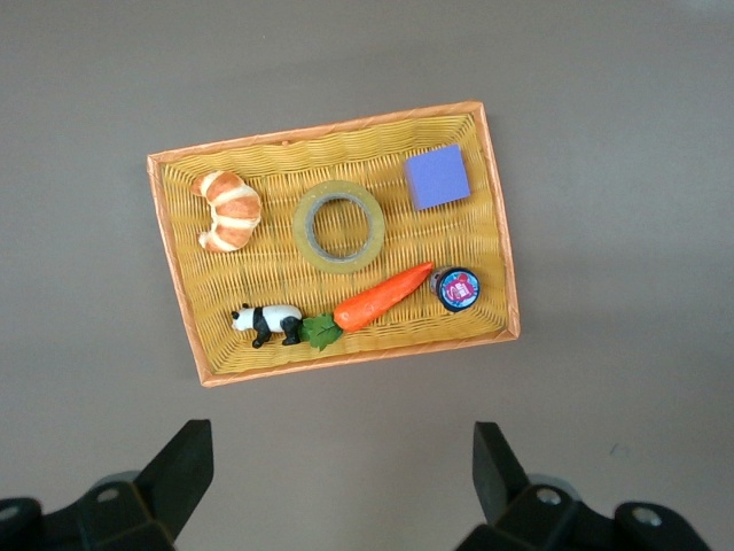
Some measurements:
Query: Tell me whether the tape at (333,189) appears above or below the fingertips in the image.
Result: above
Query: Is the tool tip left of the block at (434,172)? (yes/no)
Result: yes
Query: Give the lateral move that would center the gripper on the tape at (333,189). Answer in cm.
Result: 3.5 centimetres left
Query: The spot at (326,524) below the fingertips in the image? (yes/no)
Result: yes
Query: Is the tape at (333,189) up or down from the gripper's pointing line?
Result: up
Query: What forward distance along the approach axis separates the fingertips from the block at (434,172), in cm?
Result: ~35.9 centimetres
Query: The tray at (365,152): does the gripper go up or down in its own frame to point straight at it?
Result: up
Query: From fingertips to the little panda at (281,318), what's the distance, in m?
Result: ~0.406 metres
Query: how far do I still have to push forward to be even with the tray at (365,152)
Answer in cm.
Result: ~40.5 centimetres
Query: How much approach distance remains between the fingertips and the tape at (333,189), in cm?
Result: ~37.2 centimetres
